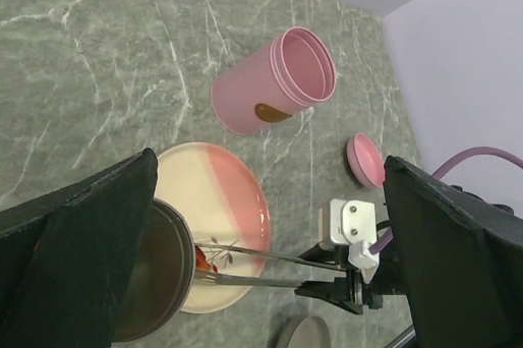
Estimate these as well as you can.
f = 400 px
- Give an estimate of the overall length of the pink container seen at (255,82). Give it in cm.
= 18.7
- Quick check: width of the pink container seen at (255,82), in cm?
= 10.0
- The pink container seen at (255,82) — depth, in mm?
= 525
